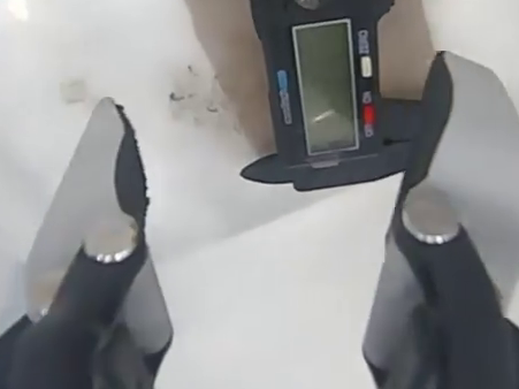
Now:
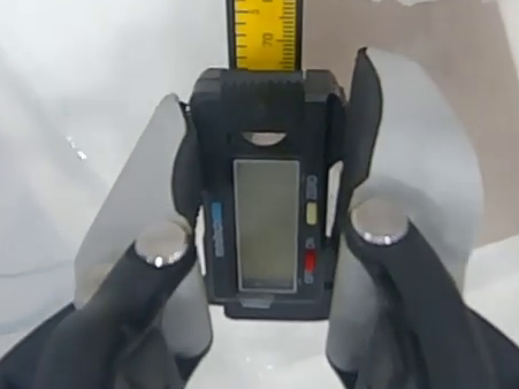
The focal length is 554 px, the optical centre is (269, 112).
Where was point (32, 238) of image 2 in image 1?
out of view
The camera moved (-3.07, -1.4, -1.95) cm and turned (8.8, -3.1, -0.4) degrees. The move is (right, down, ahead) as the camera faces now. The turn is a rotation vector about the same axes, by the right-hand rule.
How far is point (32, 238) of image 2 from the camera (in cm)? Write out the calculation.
In image 1: out of view, so can't triangulate
Depth: about 19.2 cm
